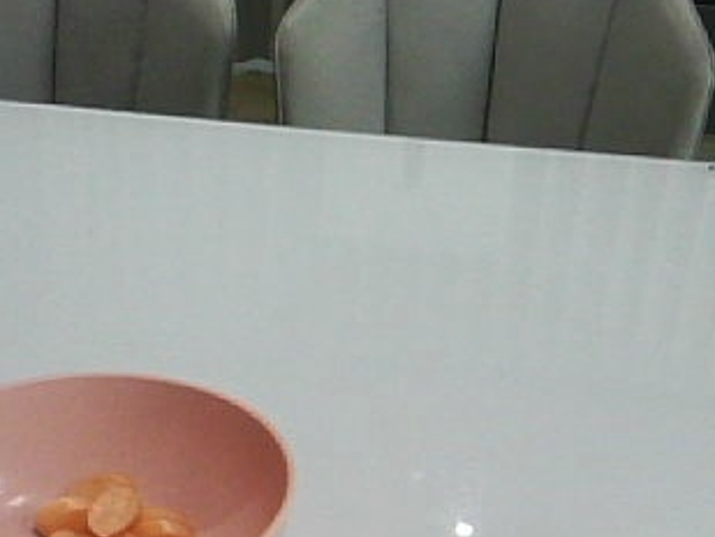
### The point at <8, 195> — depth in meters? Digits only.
0.75

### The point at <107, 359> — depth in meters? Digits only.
0.55

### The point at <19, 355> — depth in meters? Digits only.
0.55

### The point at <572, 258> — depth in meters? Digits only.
0.71

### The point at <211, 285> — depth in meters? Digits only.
0.64

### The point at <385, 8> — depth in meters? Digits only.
1.31

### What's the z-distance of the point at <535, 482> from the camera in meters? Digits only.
0.48

